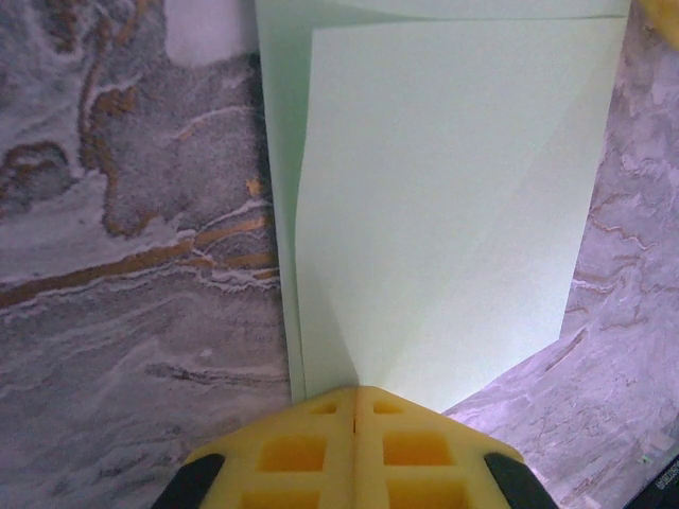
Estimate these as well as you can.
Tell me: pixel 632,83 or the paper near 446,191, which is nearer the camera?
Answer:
Should be the paper near 446,191.
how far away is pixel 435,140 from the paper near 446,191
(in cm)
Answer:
I get 1.2 cm.
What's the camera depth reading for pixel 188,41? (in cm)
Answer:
5.2 cm, roughly.
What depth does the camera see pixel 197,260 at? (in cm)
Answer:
Around 6.2 cm.
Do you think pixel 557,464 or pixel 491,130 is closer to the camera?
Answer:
Pixel 491,130, I think.
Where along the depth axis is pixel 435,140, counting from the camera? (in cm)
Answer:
About 8.1 cm from the camera.
